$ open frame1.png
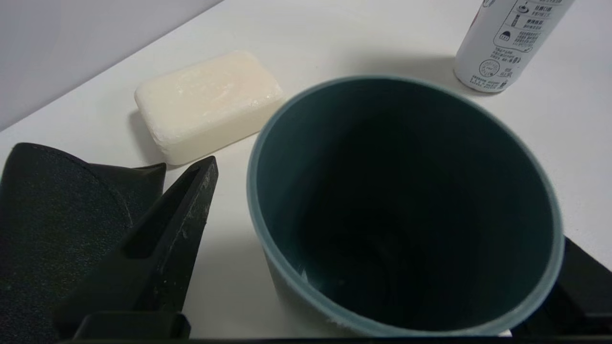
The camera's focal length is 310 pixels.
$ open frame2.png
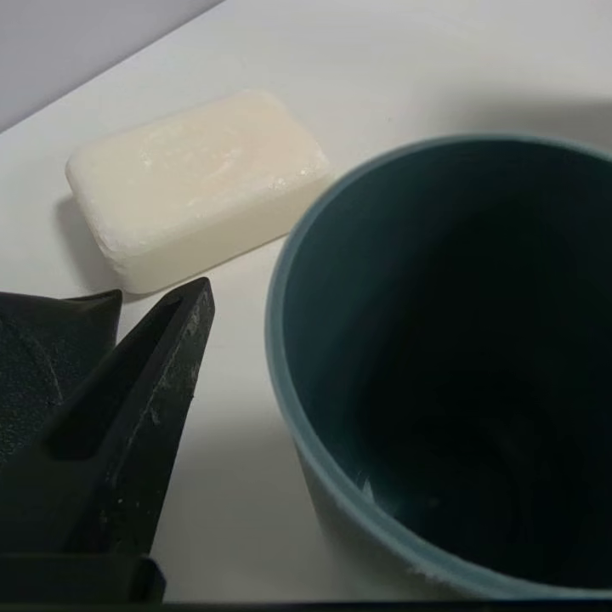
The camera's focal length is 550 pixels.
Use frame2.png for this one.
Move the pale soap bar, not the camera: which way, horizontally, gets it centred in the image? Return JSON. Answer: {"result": "right"}
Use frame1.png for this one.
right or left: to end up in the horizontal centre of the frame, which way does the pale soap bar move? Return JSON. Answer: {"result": "right"}
